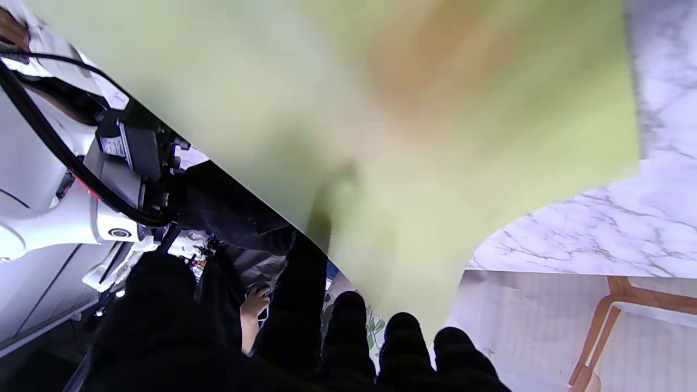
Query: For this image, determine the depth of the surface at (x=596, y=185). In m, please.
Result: 0.226 m.
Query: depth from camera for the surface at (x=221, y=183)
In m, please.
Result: 0.210 m.
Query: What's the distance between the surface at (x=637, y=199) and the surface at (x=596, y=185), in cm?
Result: 4.1 cm.
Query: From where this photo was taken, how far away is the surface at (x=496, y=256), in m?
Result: 0.440 m.
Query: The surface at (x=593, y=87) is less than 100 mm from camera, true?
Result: No.
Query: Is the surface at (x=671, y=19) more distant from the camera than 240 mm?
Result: No.
